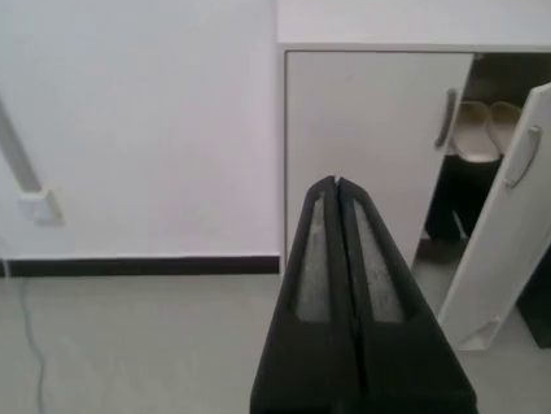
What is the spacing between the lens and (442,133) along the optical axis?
65.4 centimetres

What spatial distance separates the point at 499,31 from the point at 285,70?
323 millimetres

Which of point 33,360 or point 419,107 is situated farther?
point 33,360

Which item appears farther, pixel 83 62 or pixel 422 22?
pixel 83 62

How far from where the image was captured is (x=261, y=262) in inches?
51.74

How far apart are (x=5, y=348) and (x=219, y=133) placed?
0.839 m

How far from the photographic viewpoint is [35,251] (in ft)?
4.248

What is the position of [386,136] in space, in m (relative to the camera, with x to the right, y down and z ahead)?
(0.177, -0.111, 0.664)

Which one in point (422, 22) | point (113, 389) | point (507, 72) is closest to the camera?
point (422, 22)

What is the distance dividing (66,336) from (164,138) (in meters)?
0.637

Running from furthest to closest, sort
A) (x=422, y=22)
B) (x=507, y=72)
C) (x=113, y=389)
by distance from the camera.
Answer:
1. (x=113, y=389)
2. (x=507, y=72)
3. (x=422, y=22)

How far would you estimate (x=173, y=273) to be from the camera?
133.7 centimetres

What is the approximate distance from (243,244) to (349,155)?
663mm

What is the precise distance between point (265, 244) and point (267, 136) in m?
0.378

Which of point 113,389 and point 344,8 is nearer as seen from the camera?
point 344,8

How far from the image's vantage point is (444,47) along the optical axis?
0.568m

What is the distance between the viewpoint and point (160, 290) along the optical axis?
1309 millimetres

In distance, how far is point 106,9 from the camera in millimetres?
841

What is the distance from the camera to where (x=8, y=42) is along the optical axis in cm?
88.7

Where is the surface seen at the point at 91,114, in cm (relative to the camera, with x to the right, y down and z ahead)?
(-41.6, -20.9, 99.3)

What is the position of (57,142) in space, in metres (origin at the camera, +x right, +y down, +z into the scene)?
(-0.515, -0.154, 1.042)

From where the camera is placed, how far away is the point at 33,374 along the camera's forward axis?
44.65 inches

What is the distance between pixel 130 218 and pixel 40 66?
443mm
